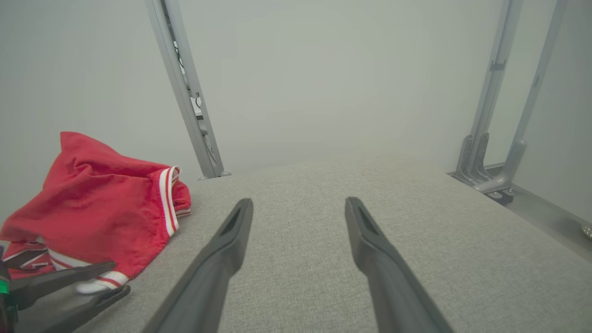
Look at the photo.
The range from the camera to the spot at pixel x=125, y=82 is 23.9 in.
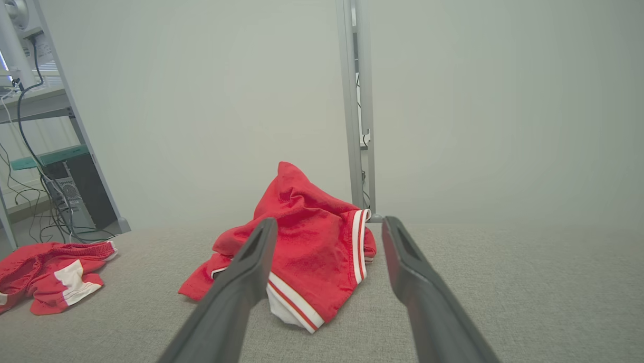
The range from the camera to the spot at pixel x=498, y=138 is 25.4 in.
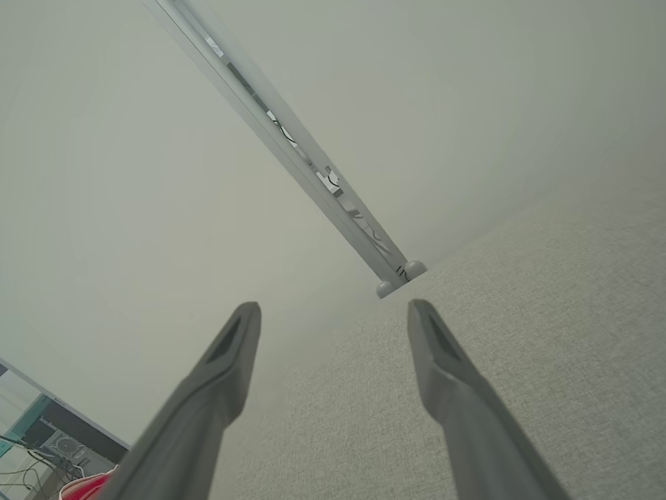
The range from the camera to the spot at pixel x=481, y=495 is 2.3 in.
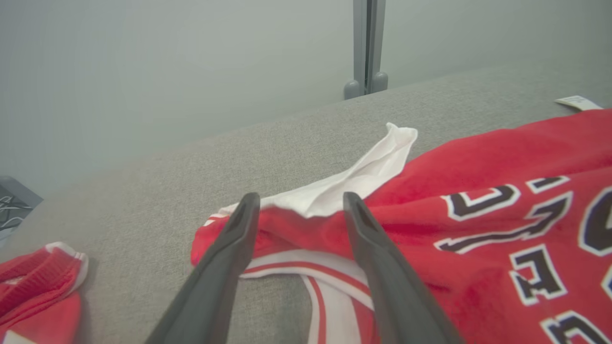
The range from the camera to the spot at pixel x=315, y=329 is 4.8 in.
